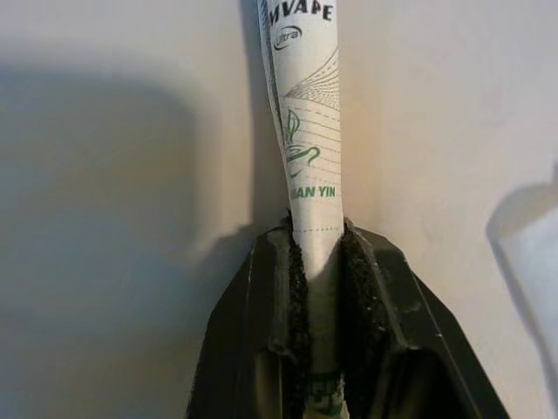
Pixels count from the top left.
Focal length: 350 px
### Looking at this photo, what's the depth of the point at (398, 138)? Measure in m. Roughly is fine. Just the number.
0.10

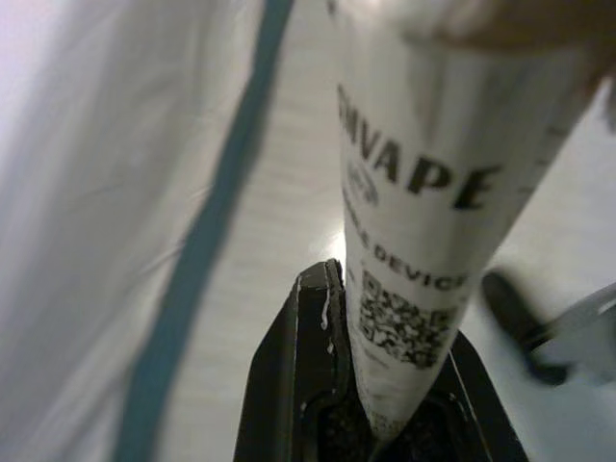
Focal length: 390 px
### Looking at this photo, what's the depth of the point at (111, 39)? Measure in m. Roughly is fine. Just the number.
0.34

